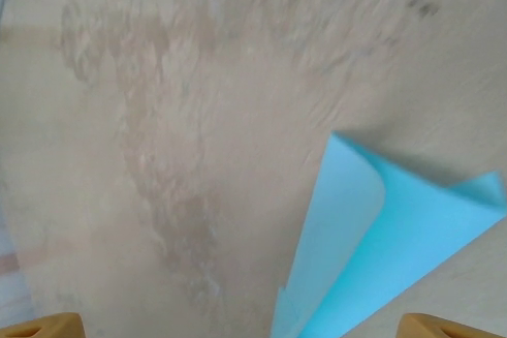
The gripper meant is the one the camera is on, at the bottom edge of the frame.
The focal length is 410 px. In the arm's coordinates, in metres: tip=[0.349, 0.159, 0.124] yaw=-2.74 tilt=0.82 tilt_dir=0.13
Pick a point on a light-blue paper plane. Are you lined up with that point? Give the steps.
Light-blue paper plane: pixel (380, 226)
Going straight down, the gripper lands at: (434, 219)
Gap right in the image ≈ -0.024 m
Gap up in the image ≈ -0.010 m
Image right, in the arm's axes = (cos(yaw), sin(yaw)) = (cos(-2.74), sin(-2.74)) = (-0.920, -0.391)
Image up, in the arm's axes = (-sin(yaw), cos(yaw)) = (0.391, -0.920)
Move = gap right × image right + gap up × image up = -0.024 × (-0.920, -0.391) + (-0.010) × (0.391, -0.920) = (0.018, 0.019) m
New position = tip + move = (0.349, 0.159) + (0.018, 0.019) = (0.367, 0.178) m
Length of the move = √(0.018² + 0.019²) = 0.026 m
Lined up (within 0.02 m)? 0.026 ≥ 0.02, so no
